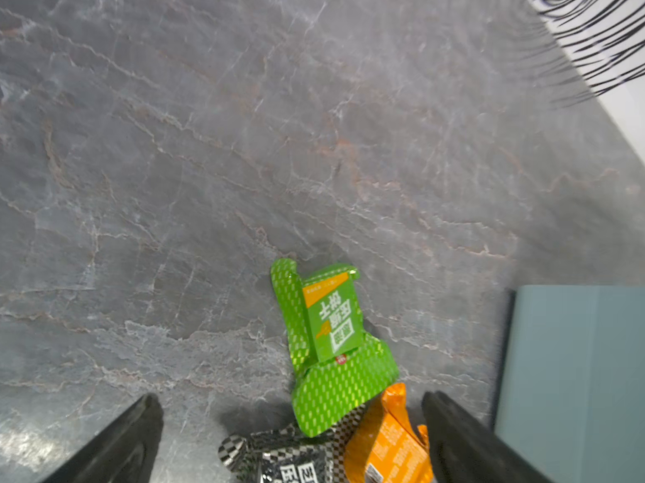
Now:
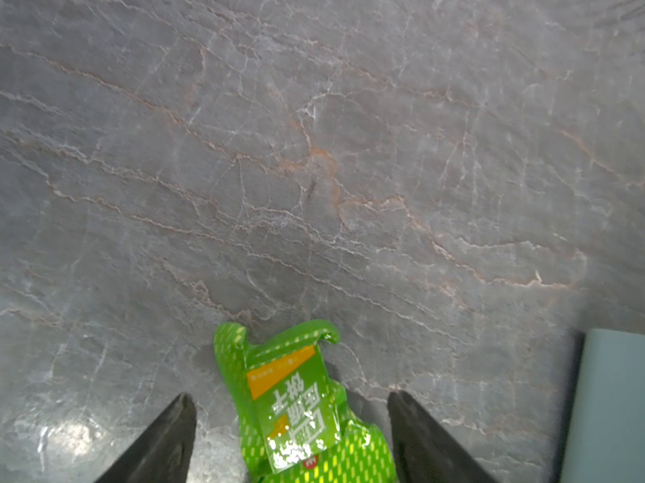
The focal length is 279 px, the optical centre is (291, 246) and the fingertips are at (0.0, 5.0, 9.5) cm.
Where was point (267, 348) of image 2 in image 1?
[311, 277]
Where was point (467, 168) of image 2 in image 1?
[441, 166]
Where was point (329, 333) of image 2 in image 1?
[353, 270]
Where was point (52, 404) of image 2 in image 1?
[153, 309]
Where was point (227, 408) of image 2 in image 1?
[279, 323]
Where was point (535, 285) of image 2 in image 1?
[484, 254]
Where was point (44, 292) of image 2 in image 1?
[149, 224]
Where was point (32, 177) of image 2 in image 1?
[142, 135]
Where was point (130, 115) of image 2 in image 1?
[214, 99]
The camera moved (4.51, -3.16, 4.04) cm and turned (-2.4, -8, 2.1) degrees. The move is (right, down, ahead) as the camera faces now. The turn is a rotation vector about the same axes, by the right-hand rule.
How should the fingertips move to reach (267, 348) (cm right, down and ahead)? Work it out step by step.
Same point in image 1: (311, 277)
Lens distortion: small
With the camera's turn undone = (311, 277) rotated by (2.4, 8, -2.1) degrees = (352, 264)
Parallax in x = 352 - 267 = 85 px
Pixels from centre = 352 - 291 = 61 px
Depth = (focal length * move right - pixels from centre * move ahead) / parallax = (279 * 4.51 - 61 * 4.04) / 85 = (1258.29 - 246.44) / 85 = 1011.85 / 85 = 11.9 cm
Right of the camera: about -1.0 cm
Down from the camera: about 4.1 cm
Offset = (right, down, depth) - fingertips = (-1.0, 4.1, 11.9) - (0.0, 5.0, 9.5) = (-1.0, -0.9, 2.4) cm
Would the fingertips close on that exact spot? no
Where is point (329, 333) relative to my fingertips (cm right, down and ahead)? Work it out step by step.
Same point in image 1: (353, 270)
Lens distortion: small
With the camera's turn undone = (353, 270) rotated by (2.4, 8, -2.1) degrees = (396, 256)
Parallax in y = 256 - 333 = -77 px
Pixels from centre = 256 - 246 = 10 px
Depth = (focal length * move down - pixels from centre * move ahead) / parallax = (279 * (-3.16) - 10 * 4.04) / (-77) = (-881.64 - 40.4) / (-77) = -922.04 / (-77) = 12.0 cm
Right of the camera: about 1.6 cm
Down from the camera: about 3.5 cm
Offset = (right, down, depth) - fingertips = (1.6, 3.5, 12.0) - (0.0, 5.0, 9.5) = (1.6, -1.5, 2.5) cm
Would the fingertips close on that exact spot? no
